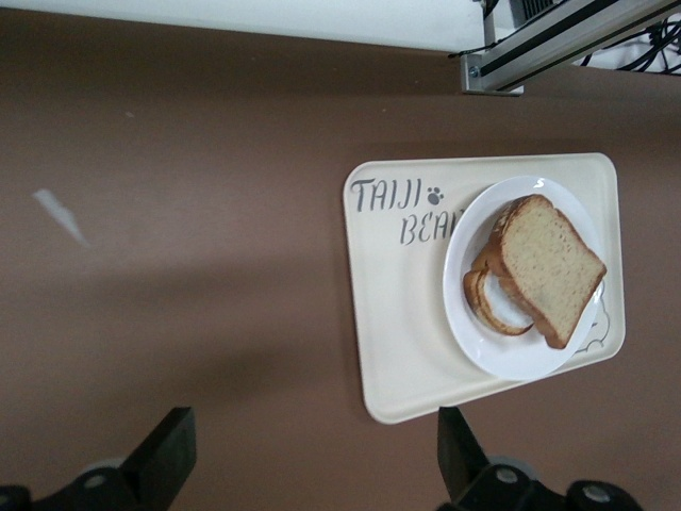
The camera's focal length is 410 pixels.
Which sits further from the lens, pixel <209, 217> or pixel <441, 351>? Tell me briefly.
It would be pixel <441, 351>.

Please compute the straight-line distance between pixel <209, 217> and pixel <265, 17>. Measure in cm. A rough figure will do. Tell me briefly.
Roughly 19 cm in a straight line.

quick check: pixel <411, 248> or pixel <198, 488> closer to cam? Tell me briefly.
Closer: pixel <198, 488>

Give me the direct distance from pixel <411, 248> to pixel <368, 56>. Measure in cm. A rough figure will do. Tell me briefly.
My estimate is 20 cm.

